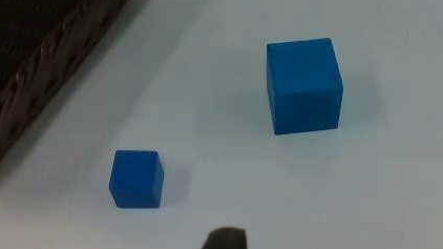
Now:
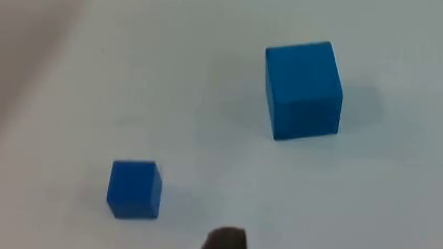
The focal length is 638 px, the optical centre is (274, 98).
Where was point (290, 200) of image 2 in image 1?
[290, 191]
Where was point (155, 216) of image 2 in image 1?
[158, 206]
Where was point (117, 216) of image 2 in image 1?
[120, 206]
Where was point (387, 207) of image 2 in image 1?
[387, 198]
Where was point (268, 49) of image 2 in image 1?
[269, 45]
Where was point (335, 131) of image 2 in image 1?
[335, 126]
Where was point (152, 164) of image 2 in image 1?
[154, 154]
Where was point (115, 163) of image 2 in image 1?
[118, 152]
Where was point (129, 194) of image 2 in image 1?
[132, 182]
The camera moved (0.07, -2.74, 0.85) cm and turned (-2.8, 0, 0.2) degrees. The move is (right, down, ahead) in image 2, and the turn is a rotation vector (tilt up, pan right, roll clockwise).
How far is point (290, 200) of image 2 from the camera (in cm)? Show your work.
Match in image 1: (290, 191)
Lens distortion: small
Without the rotation = (290, 191) rotated by (2.8, 0, -0.2) degrees = (290, 159)
Parallax in y = 159 - 200 = -41 px
Pixels from centre = 159 - 98 = 61 px
Depth = (focal length * move down - pixels from centre * move ahead) / parallax = (638 * (-2.74) - 61 * 0.85) / (-41) = (-1748.12 - 51.85) / (-41) = -1799.97 / (-41) = 43.9 cm
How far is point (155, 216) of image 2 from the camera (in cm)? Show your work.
Match in image 1: (158, 206)
Lens distortion: small
Without the rotation = (158, 206) rotated by (2.8, 0, -0.2) degrees = (159, 175)
Parallax in y = 175 - 216 = -41 px
Pixels from centre = 175 - 98 = 77 px
Depth = (focal length * move down - pixels from centre * move ahead) / parallax = (638 * (-2.74) - 77 * 0.85) / (-41) = (-1748.12 - 65.45) / (-41) = -1813.57 / (-41) = 44.2 cm
